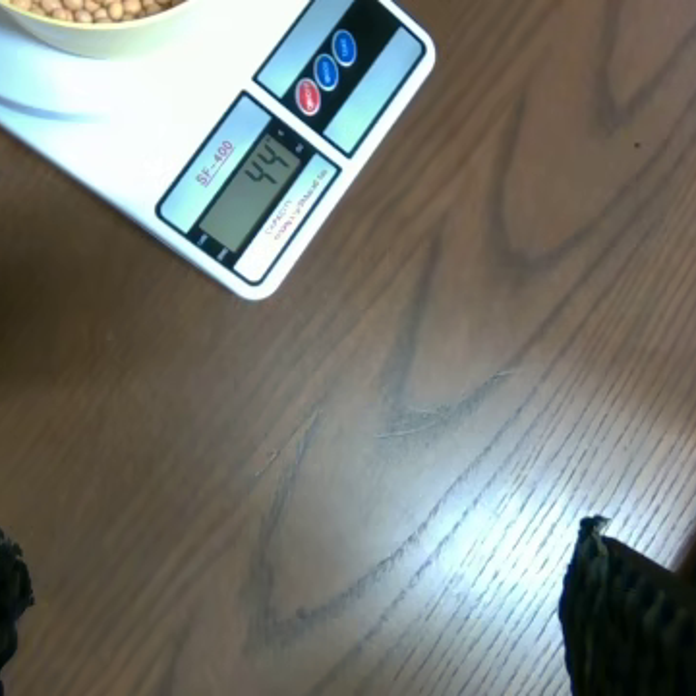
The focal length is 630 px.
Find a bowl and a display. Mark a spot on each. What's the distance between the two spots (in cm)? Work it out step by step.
Bowl: at (122, 39), depth: about 22.3 cm
Display: at (254, 186), depth: about 27.5 cm
Difference in the image plane: about 5.8 cm
Depth difference = 27.5 - 22.3 = 5.2 cm
Distance = sqrt(difference in the image plane^2 + depth difference^2) = sqrt(5.8^2 + 5.2^2) = 7.8 cm
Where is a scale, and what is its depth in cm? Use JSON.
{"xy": [221, 132], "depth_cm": 27.1}
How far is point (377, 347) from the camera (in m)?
0.298
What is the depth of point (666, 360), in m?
0.318
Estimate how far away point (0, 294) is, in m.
0.276
